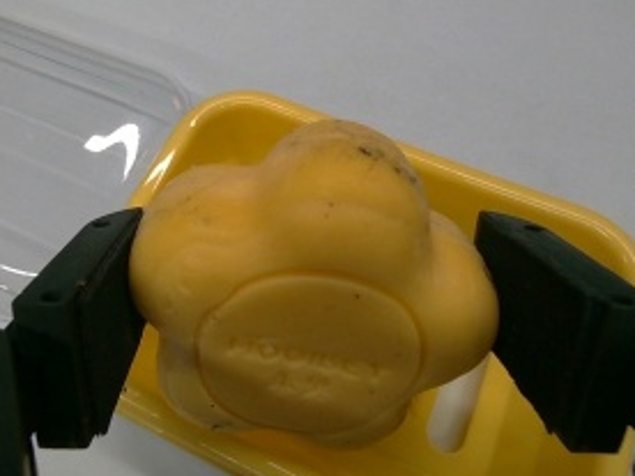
[INFO] less depth (the yellow dish at pixel (571, 219) vs pixel (539, 357)): Pixel (539, 357).
[INFO] the yellow soap at pixel (314, 293) depth: 2.8 inches.
[INFO] depth to pixel (477, 412): 5.6 inches.
[INFO] pixel (14, 83) range from camera: 7.1 inches.
[INFO] pixel (72, 258) distance to camera: 2.9 inches.
[INFO] viewer distance to pixel (597, 109): 7.5 inches.
[INFO] pixel (212, 244) vs pixel (86, 467) nearer: Pixel (212, 244).
